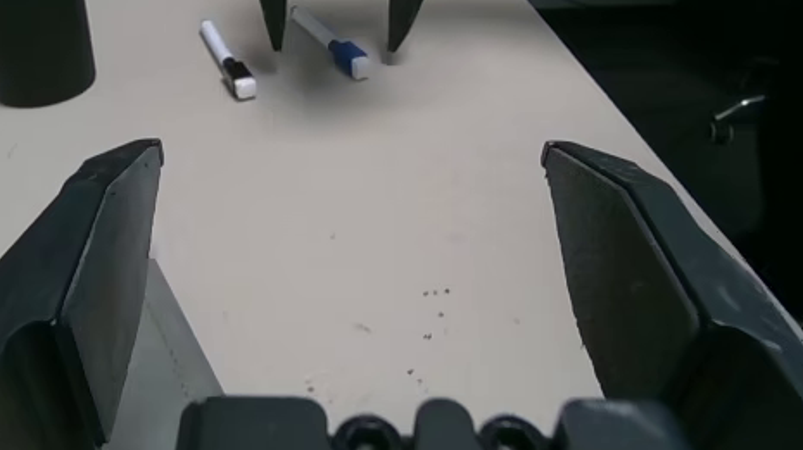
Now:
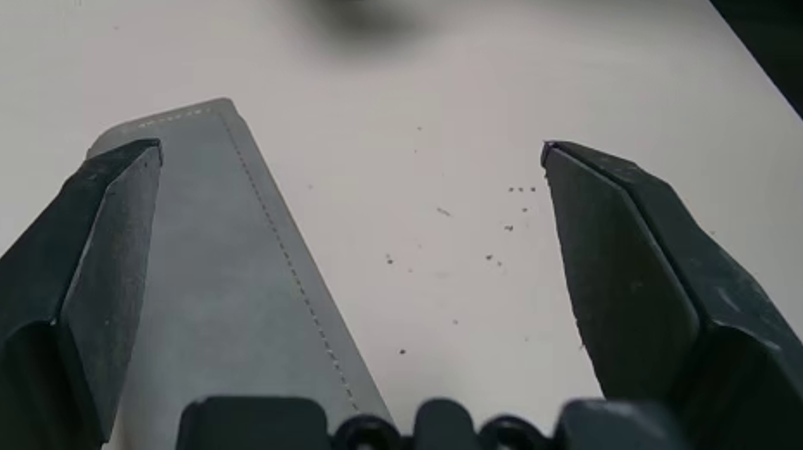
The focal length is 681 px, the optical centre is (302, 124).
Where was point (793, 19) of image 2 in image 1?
[671, 66]
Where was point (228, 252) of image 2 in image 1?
[135, 406]
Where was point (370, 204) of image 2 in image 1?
[284, 323]
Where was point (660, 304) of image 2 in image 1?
on the gripper
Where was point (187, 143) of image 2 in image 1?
hidden
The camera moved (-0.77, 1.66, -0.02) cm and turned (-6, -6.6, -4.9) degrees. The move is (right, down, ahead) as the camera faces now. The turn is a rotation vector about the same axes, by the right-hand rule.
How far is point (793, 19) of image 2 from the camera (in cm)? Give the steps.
Match in image 1: (671, 66)
Lens distortion: small
With the camera's turn undone = (671, 66) rotated by (6, 6.6, 4.9) degrees = (793, 24)
Shift in y = 24 - 19 = 5 px, too small to triangulate
Estimated depth: about 179.4 cm
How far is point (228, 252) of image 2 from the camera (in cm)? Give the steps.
Match in image 1: (135, 406)
Lens distortion: small
With the camera's turn undone = (135, 406) rotated by (6, 6.6, 4.9) degrees = (202, 309)
Shift in y = 309 - 252 = 57 px
Pixels from centre = 309 - 124 = 185 px
Depth = (focal length * move down - pixels from centre * move ahead) / shift = (681 * 1.66 - 185 * (-0.02)) / 57 = (1130.46 - (-3.7)) / 57 = 1134.16 / 57 = 19.9 cm
